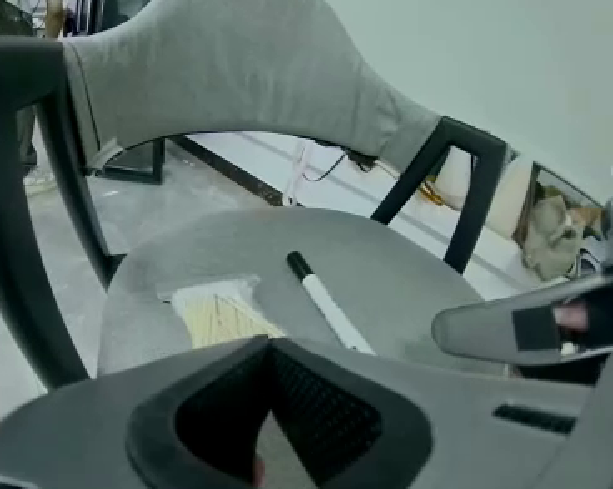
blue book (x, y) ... Not visible.
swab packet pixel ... (222,321)
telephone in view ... Nope.
